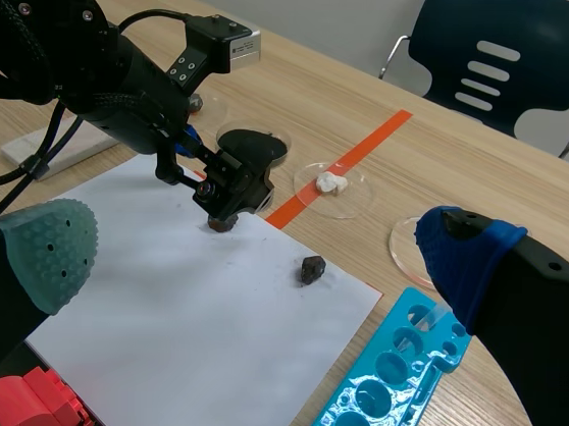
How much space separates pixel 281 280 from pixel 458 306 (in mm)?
262

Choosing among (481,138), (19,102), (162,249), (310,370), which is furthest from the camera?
(481,138)

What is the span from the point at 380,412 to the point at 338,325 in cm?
9.5

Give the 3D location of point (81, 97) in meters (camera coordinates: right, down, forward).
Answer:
(-0.114, -0.065, 0.224)

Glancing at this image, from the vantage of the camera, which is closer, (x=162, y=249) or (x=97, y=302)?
(x=97, y=302)

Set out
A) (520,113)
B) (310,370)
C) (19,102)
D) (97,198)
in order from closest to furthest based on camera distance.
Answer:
(310,370), (97,198), (19,102), (520,113)

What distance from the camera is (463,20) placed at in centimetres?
101.5

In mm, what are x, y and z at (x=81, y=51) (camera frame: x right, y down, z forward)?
(-106, -85, 209)

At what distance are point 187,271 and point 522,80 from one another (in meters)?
1.082

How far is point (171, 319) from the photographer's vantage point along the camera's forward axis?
317 mm

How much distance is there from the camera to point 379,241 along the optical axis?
0.404 m

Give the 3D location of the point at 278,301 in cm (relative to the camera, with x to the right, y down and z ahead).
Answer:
(-0.5, 7.5, 34.0)

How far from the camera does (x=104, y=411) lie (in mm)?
265

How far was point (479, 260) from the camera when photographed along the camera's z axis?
0.090 meters

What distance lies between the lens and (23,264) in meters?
0.086

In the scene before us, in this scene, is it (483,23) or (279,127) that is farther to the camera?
(483,23)

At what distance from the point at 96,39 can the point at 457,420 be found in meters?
0.340

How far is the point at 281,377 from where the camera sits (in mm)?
294

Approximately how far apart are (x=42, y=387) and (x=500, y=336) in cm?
25.1

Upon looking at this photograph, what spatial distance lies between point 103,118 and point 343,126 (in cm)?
36.6

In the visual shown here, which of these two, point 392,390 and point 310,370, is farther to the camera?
point 310,370

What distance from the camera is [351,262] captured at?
0.380 m

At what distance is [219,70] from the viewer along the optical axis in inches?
11.31
